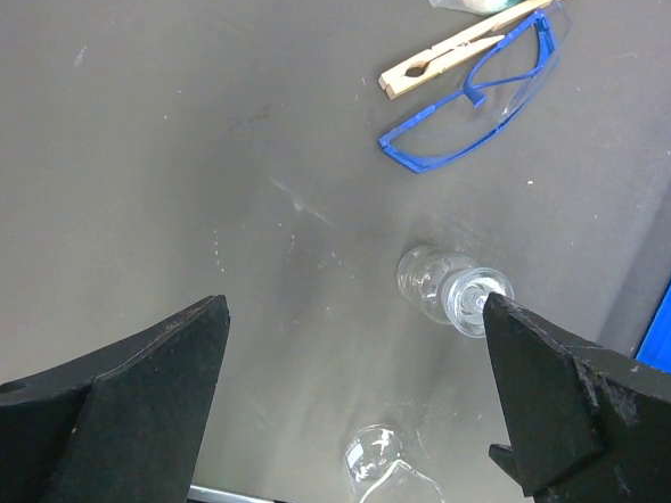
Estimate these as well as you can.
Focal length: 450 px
Q: Quick one: depth of the spot at pixel [654, 256]?
A: The camera is 35 cm from the spot at pixel [654, 256].
Q: The spot at pixel [263, 413] and the spot at pixel [0, 392]: which is further from the camera?
A: I think the spot at pixel [263, 413].
Q: From the camera, how far is the spot at pixel [99, 380]?
A: It's 8 cm away.
Q: What's the distance between the spot at pixel [0, 392] and the spot at pixel [654, 256]?
A: My estimate is 42 cm.
Q: Measure the straight-line distance from the spot at pixel [574, 79] to the spot at pixel [99, 380].
A: 36 cm
Q: distance from camera to the spot at pixel [574, 79]?
A: That's 32 cm.
Q: What's the camera depth reading for the spot at pixel [259, 310]?
A: Roughly 31 cm.
Q: Camera distance of the spot at pixel [246, 264]?
A: 30 cm from the camera.
